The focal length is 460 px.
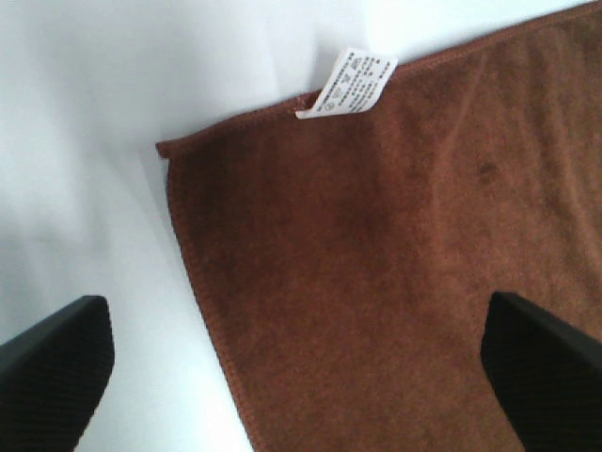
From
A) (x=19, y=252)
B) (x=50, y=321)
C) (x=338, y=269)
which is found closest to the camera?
(x=50, y=321)

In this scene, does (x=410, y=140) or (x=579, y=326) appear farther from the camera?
(x=579, y=326)

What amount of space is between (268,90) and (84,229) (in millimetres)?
81

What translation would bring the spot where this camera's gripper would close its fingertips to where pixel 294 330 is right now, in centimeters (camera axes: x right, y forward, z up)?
(-0.2, 6.4, -1.8)

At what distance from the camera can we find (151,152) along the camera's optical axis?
162 mm

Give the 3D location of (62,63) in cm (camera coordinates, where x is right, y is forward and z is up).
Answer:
(-7.6, 15.1, 4.6)

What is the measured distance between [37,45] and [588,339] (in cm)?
16.9

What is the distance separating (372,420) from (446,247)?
8.2 cm

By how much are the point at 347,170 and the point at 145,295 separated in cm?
9.0

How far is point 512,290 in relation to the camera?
22.6 centimetres

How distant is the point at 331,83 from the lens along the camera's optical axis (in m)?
0.164

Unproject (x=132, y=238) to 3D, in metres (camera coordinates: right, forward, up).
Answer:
(-0.058, 0.161, -0.011)

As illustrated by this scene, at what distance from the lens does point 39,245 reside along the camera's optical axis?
152 mm

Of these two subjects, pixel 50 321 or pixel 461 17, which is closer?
pixel 50 321

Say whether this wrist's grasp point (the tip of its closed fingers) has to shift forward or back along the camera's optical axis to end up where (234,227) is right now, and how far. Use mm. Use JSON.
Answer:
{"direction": "forward", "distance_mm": 53}

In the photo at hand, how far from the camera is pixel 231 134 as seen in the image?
17.1 cm

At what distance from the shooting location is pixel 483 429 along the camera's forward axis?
0.733 ft

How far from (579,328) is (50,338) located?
251mm

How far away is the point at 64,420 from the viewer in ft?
0.320

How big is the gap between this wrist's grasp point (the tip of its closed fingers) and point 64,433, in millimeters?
56

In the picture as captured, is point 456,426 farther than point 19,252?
Yes

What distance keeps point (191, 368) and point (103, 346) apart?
2.50 inches

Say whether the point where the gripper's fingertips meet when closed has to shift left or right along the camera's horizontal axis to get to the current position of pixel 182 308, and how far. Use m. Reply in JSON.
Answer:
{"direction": "left", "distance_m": 0.042}

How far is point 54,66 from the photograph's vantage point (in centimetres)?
15.0

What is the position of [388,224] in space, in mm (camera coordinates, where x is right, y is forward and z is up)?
(38, 198, -8)

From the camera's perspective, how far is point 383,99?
193 mm

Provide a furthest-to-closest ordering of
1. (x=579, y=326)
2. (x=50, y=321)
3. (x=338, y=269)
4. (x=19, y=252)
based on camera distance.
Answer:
(x=579, y=326) → (x=338, y=269) → (x=19, y=252) → (x=50, y=321)
